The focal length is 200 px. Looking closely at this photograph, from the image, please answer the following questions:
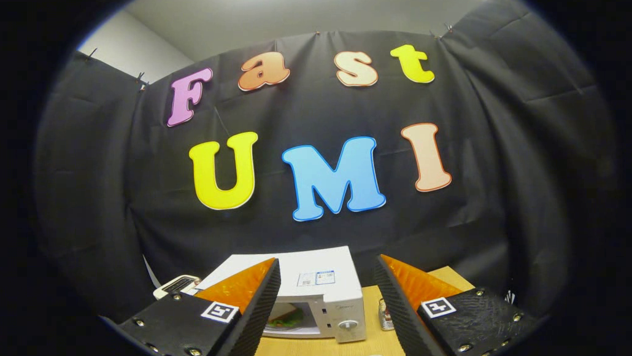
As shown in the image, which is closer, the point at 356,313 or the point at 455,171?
the point at 356,313

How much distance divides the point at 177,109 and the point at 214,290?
96.5 cm

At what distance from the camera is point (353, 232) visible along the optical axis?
2.230 feet

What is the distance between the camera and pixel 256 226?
2.253 feet

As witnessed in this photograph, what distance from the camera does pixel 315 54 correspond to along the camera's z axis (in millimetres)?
714

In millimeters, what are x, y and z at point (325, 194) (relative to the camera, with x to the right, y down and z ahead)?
(34, 68, 692)

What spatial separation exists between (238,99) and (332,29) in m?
0.669

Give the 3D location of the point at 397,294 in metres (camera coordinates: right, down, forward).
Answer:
(0.046, 0.075, 0.086)

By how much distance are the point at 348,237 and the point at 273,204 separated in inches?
11.96

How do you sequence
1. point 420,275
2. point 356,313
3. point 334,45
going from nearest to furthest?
point 420,275, point 356,313, point 334,45

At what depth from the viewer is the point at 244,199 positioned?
0.683m

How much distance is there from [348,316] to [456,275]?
497 millimetres

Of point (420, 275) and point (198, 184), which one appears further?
point (198, 184)

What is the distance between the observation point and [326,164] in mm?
697

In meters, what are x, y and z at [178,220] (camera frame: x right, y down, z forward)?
(-0.593, 0.206, 0.671)

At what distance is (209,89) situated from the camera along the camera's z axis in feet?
2.332

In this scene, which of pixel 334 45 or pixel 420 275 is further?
pixel 334 45

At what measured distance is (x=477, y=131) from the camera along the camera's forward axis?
61.8 cm

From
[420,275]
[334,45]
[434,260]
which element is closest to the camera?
[420,275]

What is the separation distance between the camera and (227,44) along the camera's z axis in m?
1.417

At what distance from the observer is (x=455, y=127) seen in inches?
26.12

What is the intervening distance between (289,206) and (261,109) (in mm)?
433

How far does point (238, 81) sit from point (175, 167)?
0.504 m
